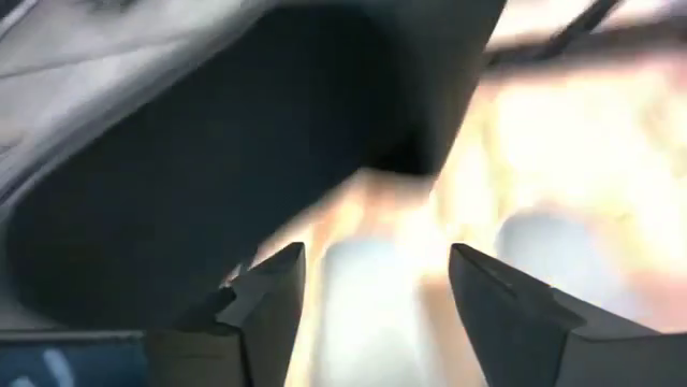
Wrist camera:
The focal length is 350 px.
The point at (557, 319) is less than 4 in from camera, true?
Yep.
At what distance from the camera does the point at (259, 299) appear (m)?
0.068
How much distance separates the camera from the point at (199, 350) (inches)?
1.8
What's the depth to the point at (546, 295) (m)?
0.070
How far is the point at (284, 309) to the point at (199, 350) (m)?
0.038
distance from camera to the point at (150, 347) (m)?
0.036
